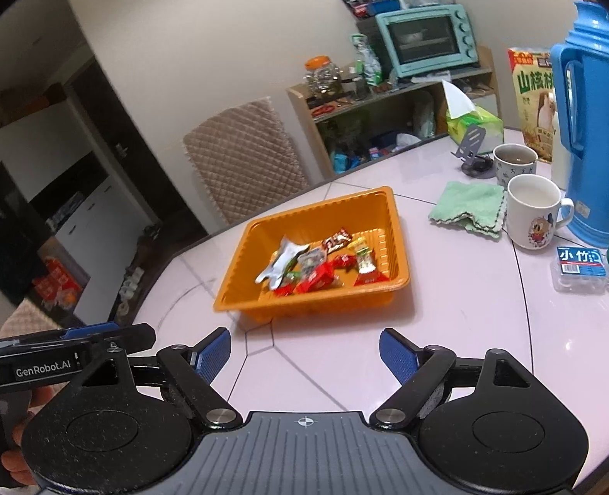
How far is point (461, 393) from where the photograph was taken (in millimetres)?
227

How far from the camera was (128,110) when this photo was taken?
3.794 feet

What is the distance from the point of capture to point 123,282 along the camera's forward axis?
2.311 m

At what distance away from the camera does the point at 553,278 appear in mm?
283

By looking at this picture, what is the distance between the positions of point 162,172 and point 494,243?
10.525ft

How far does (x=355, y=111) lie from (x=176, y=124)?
91.6cm

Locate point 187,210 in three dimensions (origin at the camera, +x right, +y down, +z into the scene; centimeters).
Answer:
(-133.4, -43.1, 309.0)

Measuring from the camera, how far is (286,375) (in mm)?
358

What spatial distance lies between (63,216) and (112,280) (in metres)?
0.775

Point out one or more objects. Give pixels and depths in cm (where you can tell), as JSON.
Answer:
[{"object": "blue thermos", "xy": [586, 123]}, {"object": "green cloth", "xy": [466, 207], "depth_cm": 41.1}, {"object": "orange tray", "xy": [399, 243], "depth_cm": 36.1}, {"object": "tissue pack", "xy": [580, 268]}, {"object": "white torn wrapper", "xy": [283, 259], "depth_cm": 50.0}]

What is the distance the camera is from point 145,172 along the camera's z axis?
2826 millimetres

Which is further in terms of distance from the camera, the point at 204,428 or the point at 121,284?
the point at 121,284

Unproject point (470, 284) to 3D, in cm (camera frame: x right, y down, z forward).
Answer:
(22.7, 4.7, 34.5)

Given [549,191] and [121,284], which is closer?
[549,191]

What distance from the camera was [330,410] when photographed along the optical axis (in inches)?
11.78

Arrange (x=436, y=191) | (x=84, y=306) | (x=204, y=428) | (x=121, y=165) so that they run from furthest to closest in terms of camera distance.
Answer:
1. (x=121, y=165)
2. (x=84, y=306)
3. (x=436, y=191)
4. (x=204, y=428)

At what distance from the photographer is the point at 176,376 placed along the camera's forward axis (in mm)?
71

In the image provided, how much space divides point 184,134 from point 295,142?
0.583 metres
